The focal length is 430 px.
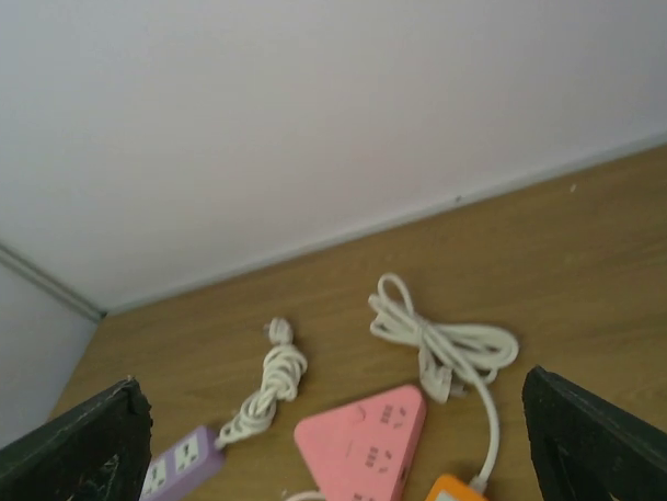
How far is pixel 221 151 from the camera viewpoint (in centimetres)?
60.4

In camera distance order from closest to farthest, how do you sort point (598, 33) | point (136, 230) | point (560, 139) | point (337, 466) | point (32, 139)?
point (337, 466)
point (598, 33)
point (560, 139)
point (32, 139)
point (136, 230)

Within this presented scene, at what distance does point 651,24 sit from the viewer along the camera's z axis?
43.8cm

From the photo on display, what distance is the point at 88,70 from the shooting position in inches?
20.83

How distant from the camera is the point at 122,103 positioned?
55.9cm

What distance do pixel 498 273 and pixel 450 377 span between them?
0.149m

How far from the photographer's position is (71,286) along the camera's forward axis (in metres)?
0.901

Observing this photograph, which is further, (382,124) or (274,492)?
(382,124)

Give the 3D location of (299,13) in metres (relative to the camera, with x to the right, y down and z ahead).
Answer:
(-0.037, -0.255, 0.459)

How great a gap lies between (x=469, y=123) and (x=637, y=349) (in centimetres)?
31.3

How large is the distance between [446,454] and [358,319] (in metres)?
0.203

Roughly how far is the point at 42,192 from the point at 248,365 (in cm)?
44.9

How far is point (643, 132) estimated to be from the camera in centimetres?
52.3

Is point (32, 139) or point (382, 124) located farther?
point (32, 139)

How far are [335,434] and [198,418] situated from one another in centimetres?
25.5

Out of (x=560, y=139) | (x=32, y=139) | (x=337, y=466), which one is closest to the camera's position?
(x=337, y=466)

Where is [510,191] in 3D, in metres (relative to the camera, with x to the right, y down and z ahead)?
(0.237, -0.079, 0.569)

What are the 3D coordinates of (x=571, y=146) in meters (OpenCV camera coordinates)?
(0.308, -0.135, 0.549)

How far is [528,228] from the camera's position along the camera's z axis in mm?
516

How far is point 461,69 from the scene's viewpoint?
489 mm

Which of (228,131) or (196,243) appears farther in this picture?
(196,243)

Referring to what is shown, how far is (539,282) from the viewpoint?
46.2cm

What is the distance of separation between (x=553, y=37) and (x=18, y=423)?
102.5 cm
